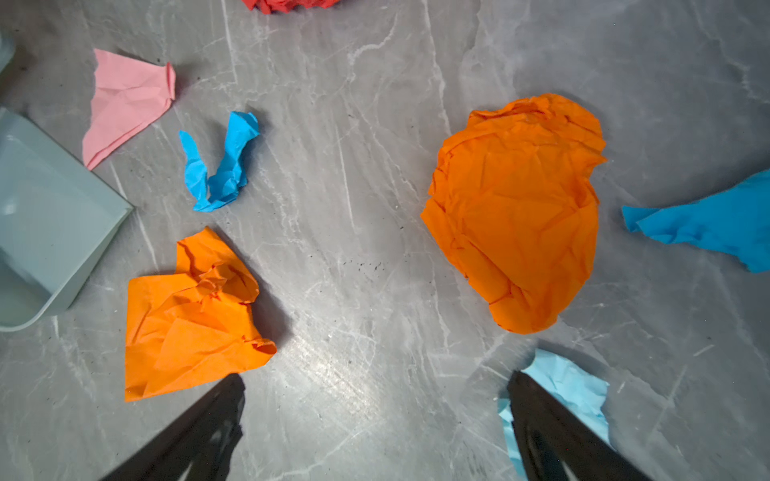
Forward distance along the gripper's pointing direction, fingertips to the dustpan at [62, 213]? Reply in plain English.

Depth-wise, along the approach, the dustpan at [62, 213] lies in front of the fingers by 13.5 cm.

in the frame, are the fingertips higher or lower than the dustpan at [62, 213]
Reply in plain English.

In the frame, the fingertips appear lower than the dustpan at [62, 213].

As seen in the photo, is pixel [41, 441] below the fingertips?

Yes.

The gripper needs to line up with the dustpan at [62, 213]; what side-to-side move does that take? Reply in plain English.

The side-to-side move that centers the gripper on the dustpan at [62, 213] is 24.2 cm left.

